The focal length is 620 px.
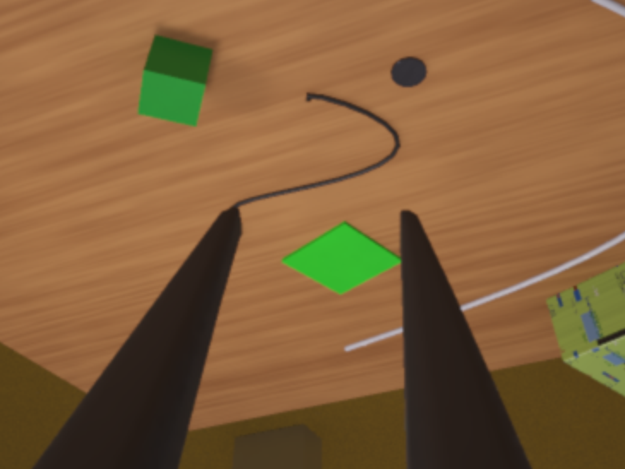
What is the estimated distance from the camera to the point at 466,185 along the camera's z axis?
0.378m

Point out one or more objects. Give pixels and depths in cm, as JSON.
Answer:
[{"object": "coin", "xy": [408, 72], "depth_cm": 30.7}, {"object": "tile", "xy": [341, 259], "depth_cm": 43.6}, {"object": "cube", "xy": [173, 81], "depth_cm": 28.4}]

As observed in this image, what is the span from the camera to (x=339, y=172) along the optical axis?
0.370 m

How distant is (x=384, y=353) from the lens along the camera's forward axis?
1.819 ft

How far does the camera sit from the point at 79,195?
390mm

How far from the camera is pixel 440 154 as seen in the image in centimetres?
35.7

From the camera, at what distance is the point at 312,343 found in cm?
53.8

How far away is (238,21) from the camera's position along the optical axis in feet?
0.947
